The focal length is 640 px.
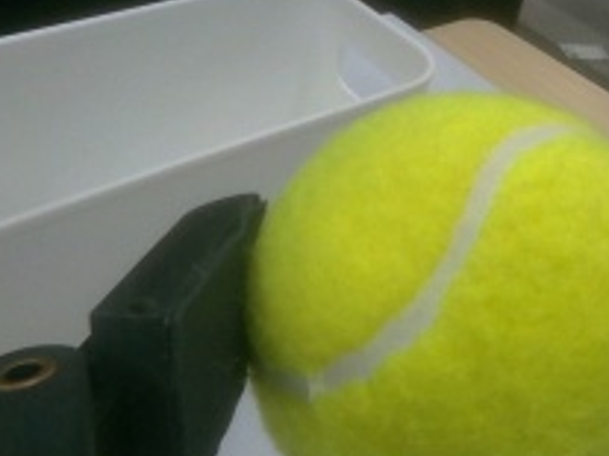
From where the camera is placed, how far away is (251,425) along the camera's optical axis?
237 millimetres

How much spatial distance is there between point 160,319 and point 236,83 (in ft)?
0.822

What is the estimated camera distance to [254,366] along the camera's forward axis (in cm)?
7.8

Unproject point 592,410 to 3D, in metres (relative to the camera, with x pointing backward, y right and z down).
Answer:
(-0.059, 0.028, 0.018)

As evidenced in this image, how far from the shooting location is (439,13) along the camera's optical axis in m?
1.458

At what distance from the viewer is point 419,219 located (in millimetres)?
63

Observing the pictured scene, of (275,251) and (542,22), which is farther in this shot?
(542,22)

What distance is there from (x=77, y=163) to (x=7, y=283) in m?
0.101

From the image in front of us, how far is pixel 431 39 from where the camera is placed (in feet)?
1.460

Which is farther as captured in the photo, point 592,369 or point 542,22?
point 542,22

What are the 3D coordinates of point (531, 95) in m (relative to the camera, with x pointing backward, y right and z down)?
(-0.431, 0.161, -0.094)

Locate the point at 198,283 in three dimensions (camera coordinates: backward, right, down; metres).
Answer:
(-0.065, -0.010, 0.005)

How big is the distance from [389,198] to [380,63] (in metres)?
0.214

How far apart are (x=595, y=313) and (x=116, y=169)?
257 mm

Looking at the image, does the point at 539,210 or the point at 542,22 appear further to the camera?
the point at 542,22

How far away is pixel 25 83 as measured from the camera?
9.81 inches

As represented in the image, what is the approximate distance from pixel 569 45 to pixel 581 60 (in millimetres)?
80

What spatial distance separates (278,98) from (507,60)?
0.233 meters

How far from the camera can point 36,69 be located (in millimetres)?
248

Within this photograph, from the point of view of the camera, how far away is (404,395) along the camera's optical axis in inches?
2.33

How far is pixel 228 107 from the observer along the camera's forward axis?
0.996 ft
